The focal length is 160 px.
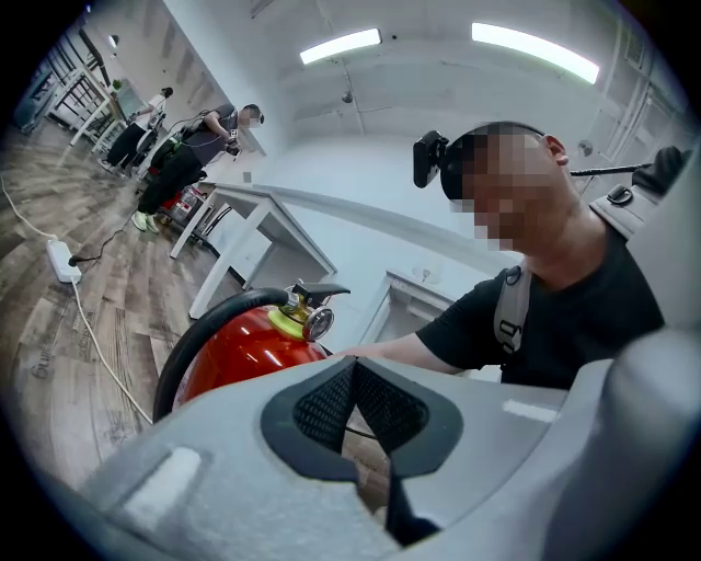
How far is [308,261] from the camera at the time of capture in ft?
5.58

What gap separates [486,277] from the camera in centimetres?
116.7

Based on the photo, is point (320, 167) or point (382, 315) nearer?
point (382, 315)

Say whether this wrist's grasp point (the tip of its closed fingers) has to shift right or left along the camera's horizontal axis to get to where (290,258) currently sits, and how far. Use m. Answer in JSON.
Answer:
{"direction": "left", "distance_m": 0.698}

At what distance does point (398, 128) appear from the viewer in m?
1.94

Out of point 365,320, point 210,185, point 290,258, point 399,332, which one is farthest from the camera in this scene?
point 210,185

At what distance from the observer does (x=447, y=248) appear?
136.1 centimetres

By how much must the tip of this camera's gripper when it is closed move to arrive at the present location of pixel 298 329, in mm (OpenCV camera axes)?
(-61, -1, 44)

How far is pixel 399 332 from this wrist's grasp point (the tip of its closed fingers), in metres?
1.19

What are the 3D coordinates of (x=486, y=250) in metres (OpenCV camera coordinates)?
(1.117, -0.212, 1.152)

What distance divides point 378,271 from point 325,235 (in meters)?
0.74

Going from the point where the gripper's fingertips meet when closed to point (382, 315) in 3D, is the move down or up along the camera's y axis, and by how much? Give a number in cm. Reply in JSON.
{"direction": "down", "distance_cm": 25.0}

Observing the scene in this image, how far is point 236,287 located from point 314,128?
3246 millimetres

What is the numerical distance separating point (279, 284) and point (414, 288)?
1423 mm

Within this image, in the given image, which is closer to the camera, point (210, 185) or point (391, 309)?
point (391, 309)

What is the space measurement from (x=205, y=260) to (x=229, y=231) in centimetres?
95.3

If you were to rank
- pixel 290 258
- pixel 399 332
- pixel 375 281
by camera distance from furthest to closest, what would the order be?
pixel 290 258, pixel 375 281, pixel 399 332

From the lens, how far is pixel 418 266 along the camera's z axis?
1165mm

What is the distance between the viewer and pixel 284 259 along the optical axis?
5.920ft

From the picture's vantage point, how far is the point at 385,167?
181.2 cm

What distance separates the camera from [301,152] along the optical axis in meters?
2.56

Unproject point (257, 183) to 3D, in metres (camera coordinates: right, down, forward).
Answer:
(-1.721, -1.684, 2.552)

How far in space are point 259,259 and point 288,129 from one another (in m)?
2.95

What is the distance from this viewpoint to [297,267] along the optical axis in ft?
5.59

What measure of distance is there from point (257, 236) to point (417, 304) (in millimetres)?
2259

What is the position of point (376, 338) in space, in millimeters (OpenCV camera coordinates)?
(180, 474, 1210)
